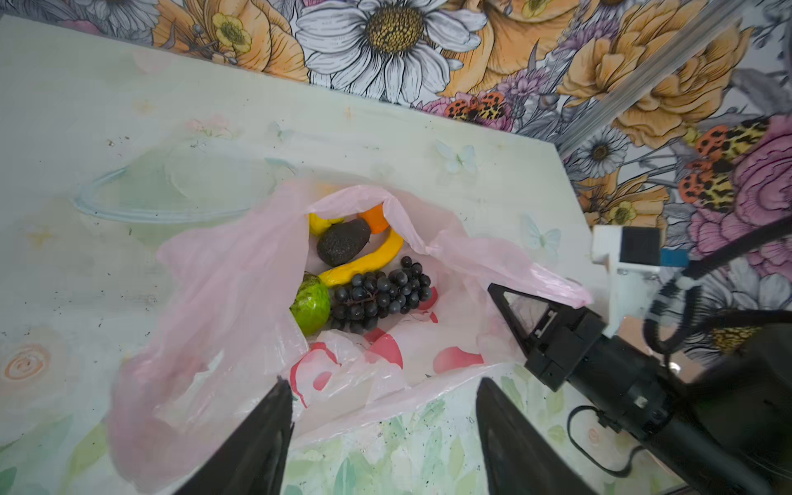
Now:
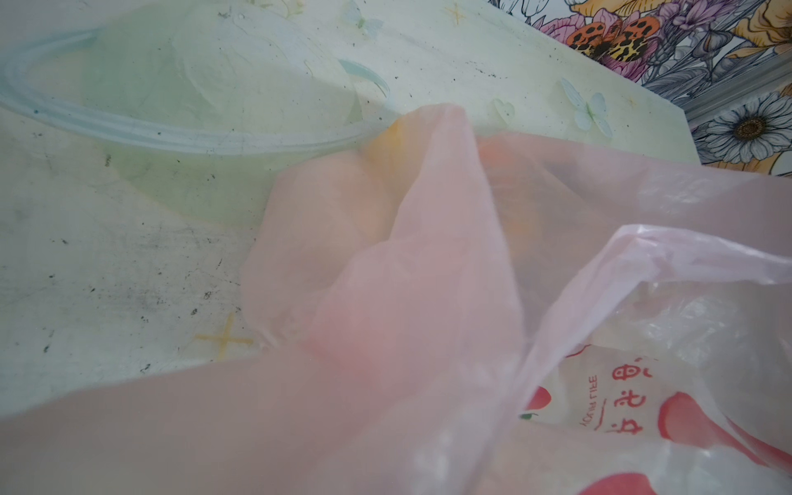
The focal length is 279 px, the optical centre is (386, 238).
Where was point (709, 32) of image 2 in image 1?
[541, 95]
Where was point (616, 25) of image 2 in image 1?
[474, 99]
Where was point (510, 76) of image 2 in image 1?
[391, 146]
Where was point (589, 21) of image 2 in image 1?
[454, 100]
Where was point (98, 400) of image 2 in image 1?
[124, 349]
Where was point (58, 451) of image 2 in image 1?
[105, 372]
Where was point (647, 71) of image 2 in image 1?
[515, 122]
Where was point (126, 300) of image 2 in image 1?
[138, 300]
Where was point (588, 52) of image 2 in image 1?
[464, 117]
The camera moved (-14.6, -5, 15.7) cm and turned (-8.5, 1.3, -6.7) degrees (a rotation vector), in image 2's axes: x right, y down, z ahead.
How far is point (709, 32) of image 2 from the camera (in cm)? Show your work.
Match in image 1: (541, 95)
Lens distortion: small, but non-square pixels can throw off triangulation
Estimated depth ~ 46.8 cm
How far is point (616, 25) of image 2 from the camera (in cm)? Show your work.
Match in image 1: (474, 99)
Lens distortion: small, but non-square pixels can throw off triangulation
Estimated depth ~ 45.7 cm
